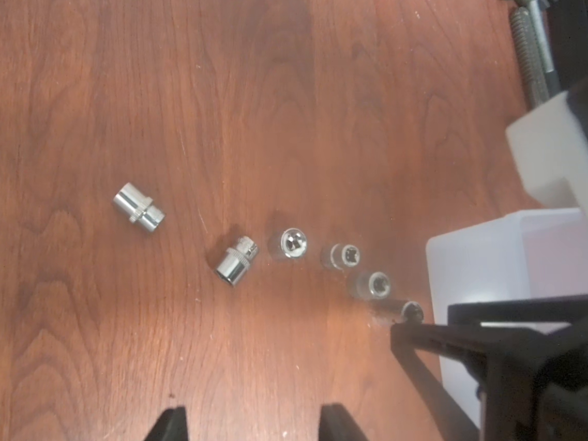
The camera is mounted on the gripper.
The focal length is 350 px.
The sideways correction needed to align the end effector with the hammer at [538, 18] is 26 cm right.
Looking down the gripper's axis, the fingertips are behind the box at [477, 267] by 12 cm.
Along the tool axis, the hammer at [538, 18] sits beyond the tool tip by 31 cm.
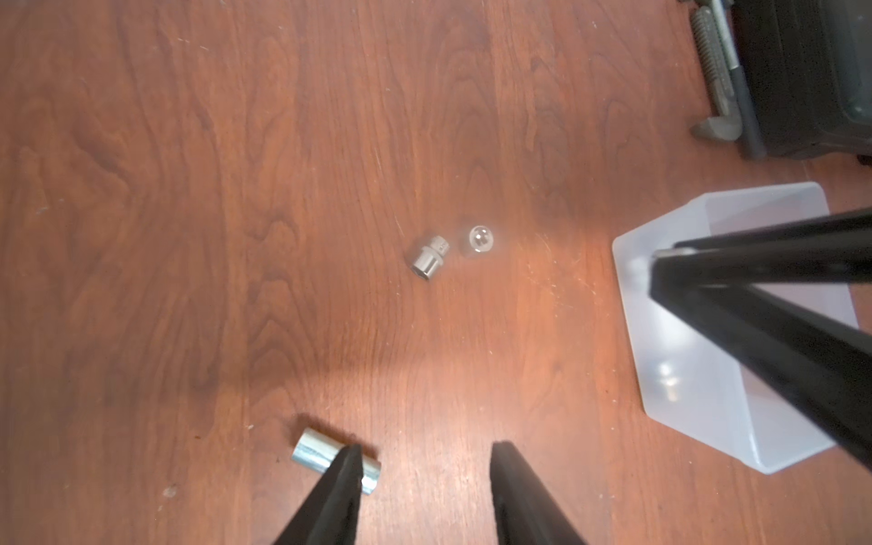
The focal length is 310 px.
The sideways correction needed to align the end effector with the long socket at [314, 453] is 6 cm left.
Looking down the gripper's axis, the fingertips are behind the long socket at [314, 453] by 4 cm.
